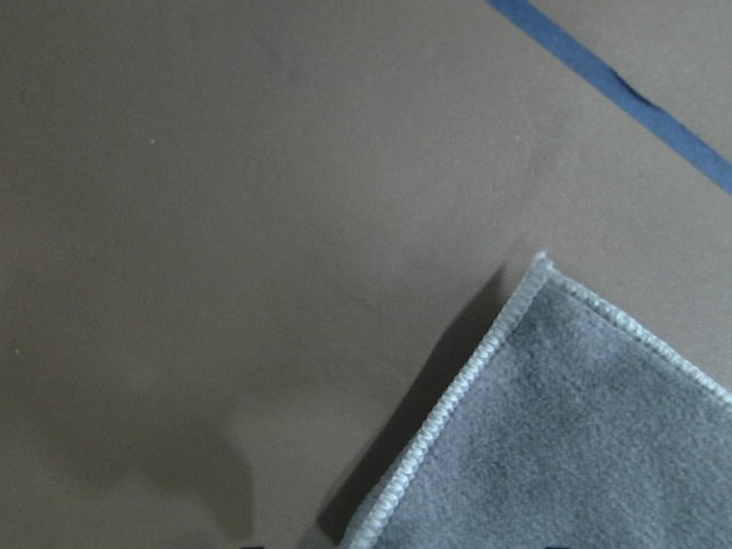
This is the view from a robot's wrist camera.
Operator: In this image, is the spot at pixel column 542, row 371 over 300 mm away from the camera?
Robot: no
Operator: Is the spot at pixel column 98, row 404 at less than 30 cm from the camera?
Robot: yes
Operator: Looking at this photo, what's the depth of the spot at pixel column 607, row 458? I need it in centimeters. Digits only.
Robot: 18.4
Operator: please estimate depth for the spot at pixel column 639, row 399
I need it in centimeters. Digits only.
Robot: 18.8
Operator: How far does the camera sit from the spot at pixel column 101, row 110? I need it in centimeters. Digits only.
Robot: 16.0
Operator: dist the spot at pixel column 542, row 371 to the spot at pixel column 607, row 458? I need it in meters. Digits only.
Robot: 0.039
